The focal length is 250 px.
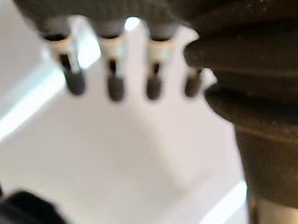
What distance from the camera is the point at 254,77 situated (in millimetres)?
66

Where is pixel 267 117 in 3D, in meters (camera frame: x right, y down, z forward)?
(0.030, 0.002, 0.068)

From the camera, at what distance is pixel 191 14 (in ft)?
0.233

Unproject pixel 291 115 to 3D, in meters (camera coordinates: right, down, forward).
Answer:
(0.034, 0.001, 0.066)

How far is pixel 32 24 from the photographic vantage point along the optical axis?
10.0 cm

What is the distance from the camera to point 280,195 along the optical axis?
8.2 centimetres

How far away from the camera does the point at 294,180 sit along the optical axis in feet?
0.248

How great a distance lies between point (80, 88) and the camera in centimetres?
18.3

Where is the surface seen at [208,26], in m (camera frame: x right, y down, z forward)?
(0.015, -0.021, 0.069)

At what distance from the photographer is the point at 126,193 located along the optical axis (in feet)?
2.838

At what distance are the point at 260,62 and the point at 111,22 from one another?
5.3cm

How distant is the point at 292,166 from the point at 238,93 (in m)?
0.027

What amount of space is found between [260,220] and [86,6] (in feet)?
0.315

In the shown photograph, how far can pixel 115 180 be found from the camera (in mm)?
803

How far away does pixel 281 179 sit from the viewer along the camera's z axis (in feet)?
0.261
